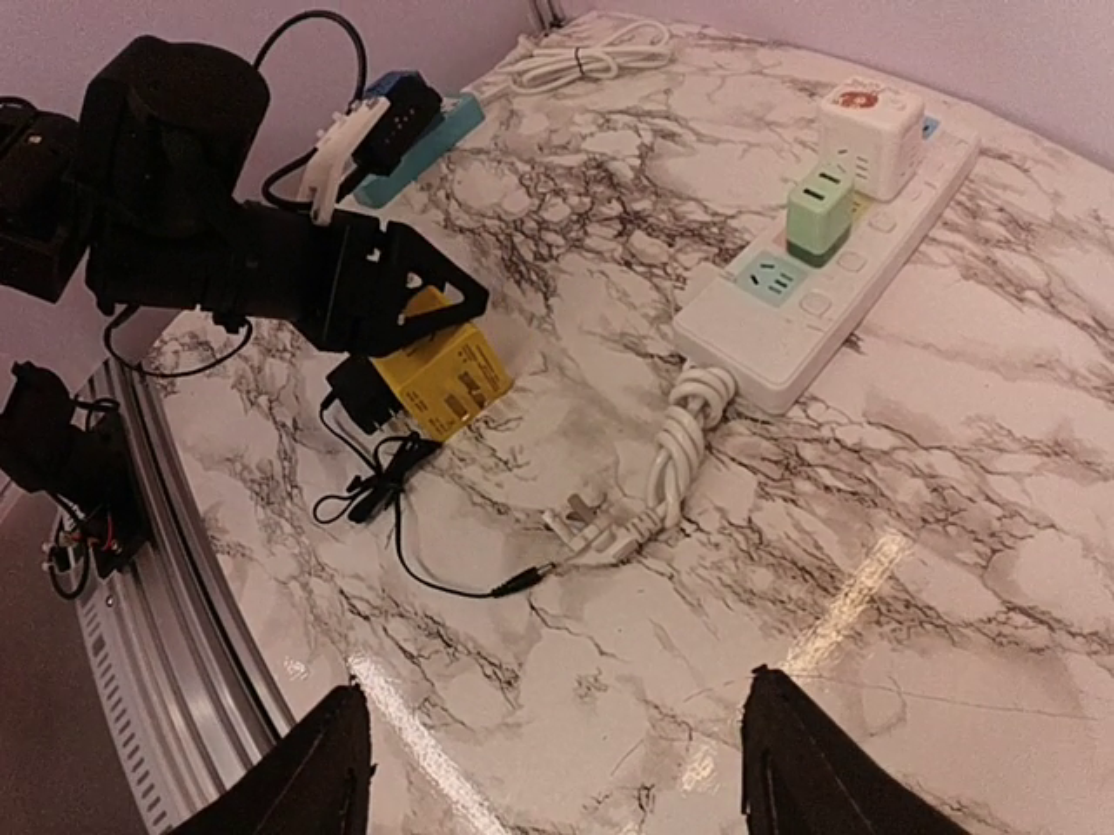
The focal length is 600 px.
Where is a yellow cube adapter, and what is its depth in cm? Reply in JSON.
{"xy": [446, 378], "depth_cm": 33.9}
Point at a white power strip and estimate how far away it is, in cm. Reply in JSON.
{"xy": [775, 317], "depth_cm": 30.8}
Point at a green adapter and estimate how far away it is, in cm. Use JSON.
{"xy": [822, 200], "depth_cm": 28.4}
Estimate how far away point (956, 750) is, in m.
0.194
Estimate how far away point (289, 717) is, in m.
0.299
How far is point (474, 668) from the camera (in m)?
0.287
